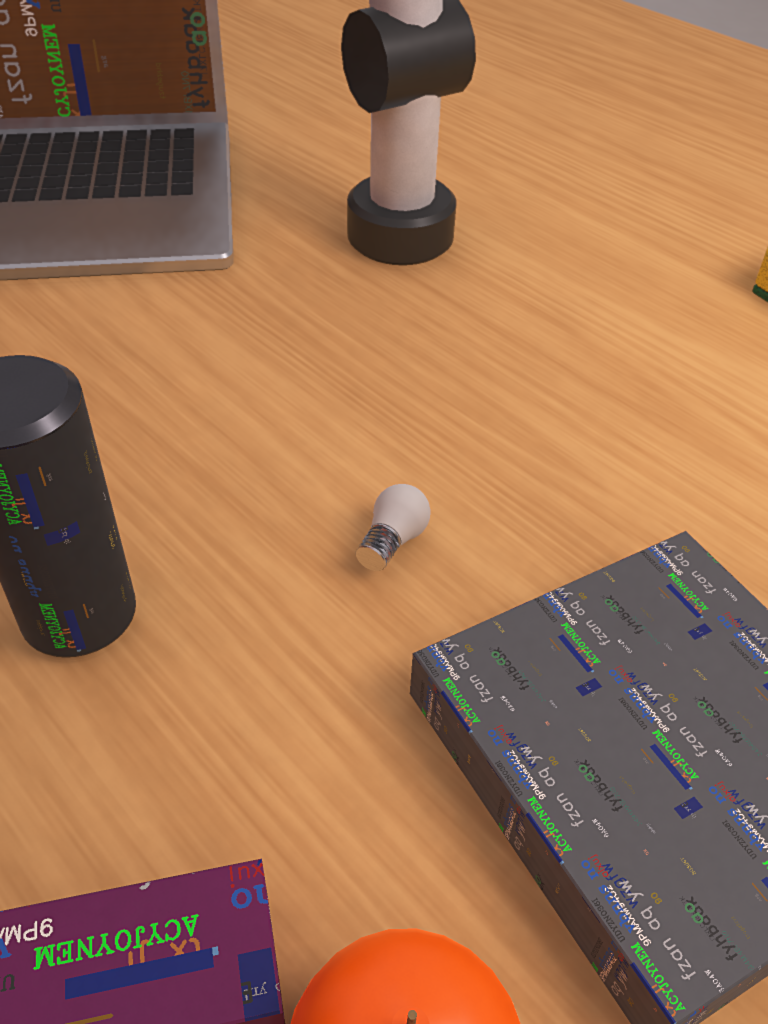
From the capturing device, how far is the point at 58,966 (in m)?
0.304

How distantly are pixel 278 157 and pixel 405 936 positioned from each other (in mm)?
648

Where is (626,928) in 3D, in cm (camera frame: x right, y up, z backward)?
(8.2, -14.1, -32.2)

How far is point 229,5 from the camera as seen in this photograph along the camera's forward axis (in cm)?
102.1

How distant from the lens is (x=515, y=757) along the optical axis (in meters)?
0.366

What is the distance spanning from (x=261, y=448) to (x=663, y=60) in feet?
2.214

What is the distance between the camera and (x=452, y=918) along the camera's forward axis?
0.355m

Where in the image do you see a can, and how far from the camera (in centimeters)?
(57, 515), 36.8 centimeters

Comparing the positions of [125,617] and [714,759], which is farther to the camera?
[125,617]

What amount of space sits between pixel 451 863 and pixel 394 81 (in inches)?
17.52

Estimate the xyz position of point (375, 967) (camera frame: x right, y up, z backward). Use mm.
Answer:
(-3, -134, -281)

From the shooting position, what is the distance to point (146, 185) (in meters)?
0.714

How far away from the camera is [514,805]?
0.357 m

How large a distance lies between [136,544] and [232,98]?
0.540 meters

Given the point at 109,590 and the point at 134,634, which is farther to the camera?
the point at 134,634

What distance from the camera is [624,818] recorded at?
0.350 meters

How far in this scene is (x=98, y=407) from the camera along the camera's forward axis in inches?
21.81

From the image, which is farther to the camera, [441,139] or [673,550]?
[441,139]
